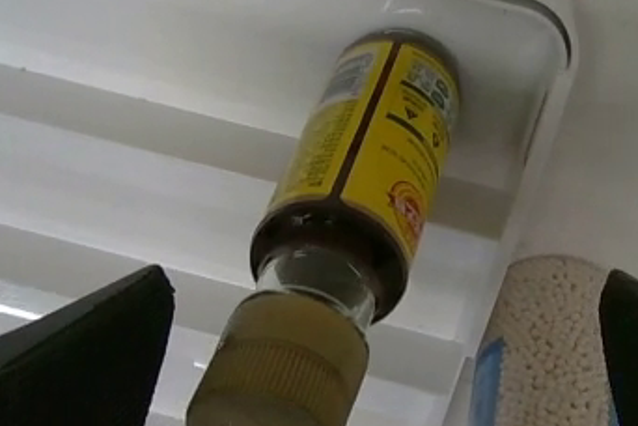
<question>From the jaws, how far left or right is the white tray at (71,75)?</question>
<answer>12.3 cm left</answer>
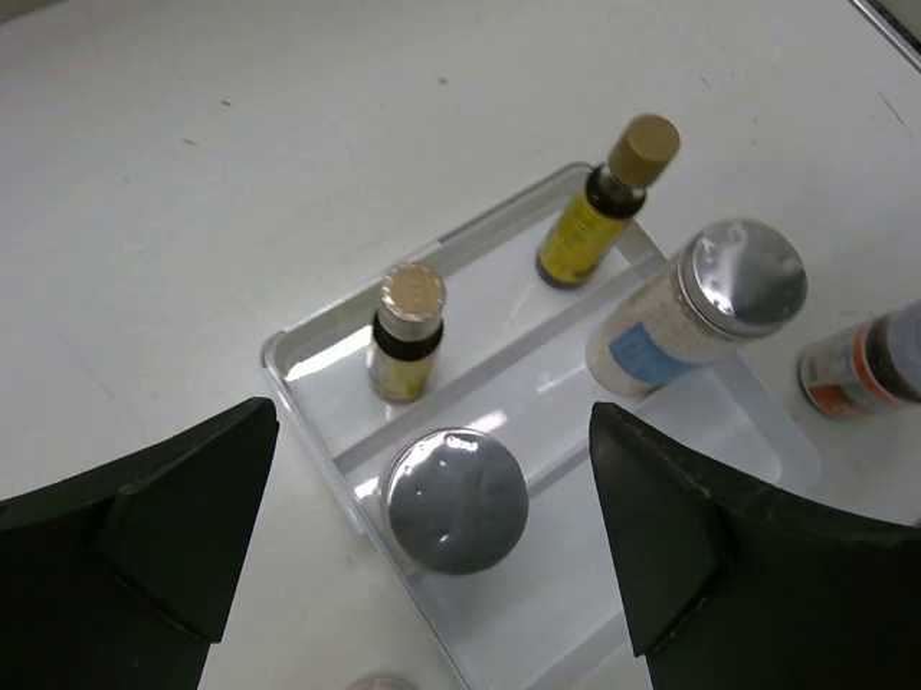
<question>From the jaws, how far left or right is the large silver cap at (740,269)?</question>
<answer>14.0 cm right</answer>
